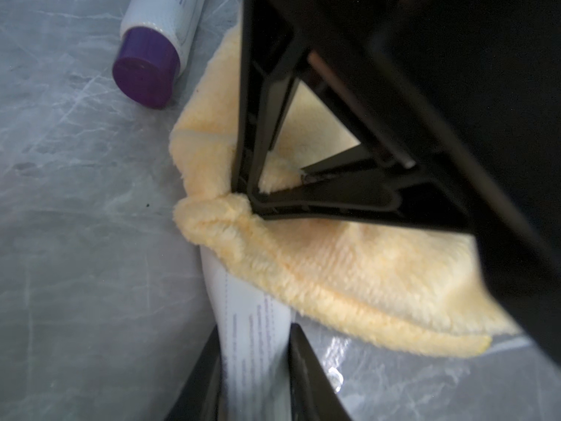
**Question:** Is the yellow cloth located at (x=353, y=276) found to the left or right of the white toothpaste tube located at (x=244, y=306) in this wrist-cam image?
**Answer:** right

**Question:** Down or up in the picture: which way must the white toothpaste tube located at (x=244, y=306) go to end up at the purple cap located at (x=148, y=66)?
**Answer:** up

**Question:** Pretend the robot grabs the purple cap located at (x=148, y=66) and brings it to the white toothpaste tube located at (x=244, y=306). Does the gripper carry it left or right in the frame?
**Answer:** right

